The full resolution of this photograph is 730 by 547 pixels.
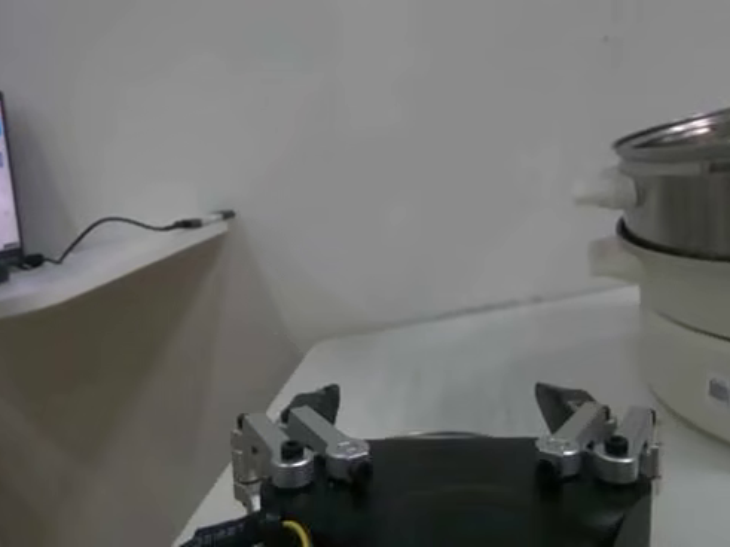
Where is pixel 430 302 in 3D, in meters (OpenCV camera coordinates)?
(0.098, 0.043, 0.717)

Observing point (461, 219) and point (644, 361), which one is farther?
point (461, 219)

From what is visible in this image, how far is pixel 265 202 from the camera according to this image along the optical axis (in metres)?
0.73

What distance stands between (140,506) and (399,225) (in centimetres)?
74.0

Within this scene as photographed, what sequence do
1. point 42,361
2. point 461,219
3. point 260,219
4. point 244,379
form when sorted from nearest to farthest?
point 461,219, point 260,219, point 244,379, point 42,361

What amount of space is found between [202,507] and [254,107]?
1.668ft

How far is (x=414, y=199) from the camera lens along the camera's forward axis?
0.68 metres

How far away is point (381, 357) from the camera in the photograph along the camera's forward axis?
632mm

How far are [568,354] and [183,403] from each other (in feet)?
2.14

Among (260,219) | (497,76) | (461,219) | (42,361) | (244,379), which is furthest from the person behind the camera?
(42,361)

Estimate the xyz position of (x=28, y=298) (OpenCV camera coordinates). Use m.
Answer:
(-0.285, 0.021, 0.443)

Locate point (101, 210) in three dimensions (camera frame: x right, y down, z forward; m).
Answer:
(-0.406, -0.098, 0.800)

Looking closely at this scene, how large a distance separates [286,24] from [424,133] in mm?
231

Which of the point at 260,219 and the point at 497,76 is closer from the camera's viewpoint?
the point at 497,76

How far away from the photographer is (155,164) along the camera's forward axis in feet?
2.48

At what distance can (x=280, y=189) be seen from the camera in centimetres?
72.3

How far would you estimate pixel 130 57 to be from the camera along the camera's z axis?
721 mm

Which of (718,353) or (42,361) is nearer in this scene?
(718,353)

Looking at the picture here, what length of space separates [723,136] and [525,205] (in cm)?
25.2

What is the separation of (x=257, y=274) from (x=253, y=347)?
4.88 inches

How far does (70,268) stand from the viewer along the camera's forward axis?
1.867 ft

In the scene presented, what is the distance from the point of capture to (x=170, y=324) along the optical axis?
0.83 metres

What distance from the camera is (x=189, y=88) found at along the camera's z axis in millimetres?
713
